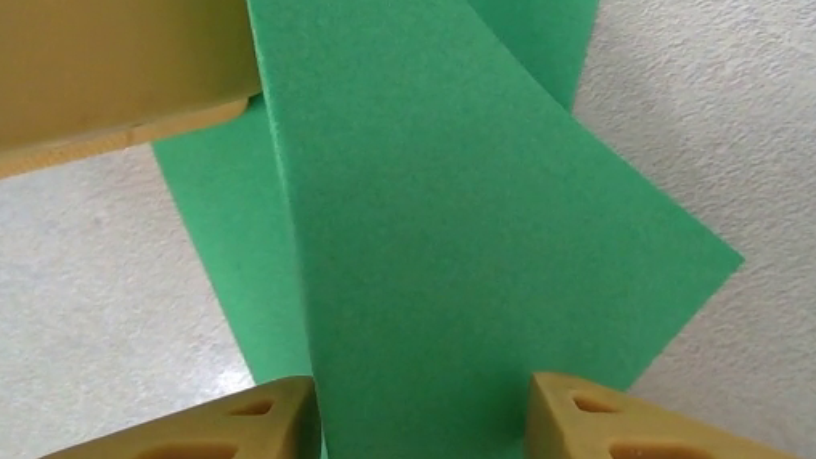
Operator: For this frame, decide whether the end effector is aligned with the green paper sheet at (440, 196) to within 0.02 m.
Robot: no
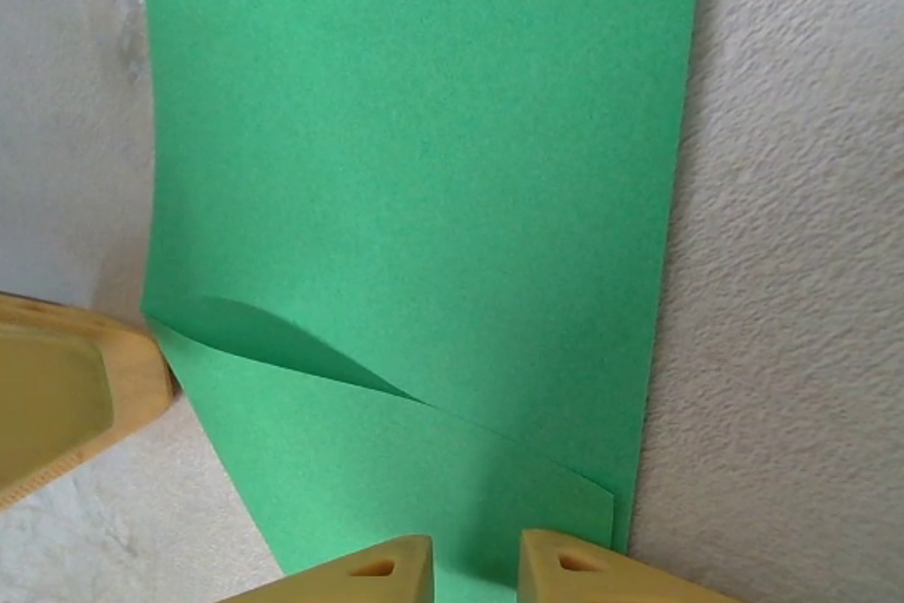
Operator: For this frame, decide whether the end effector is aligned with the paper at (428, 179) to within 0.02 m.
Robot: no
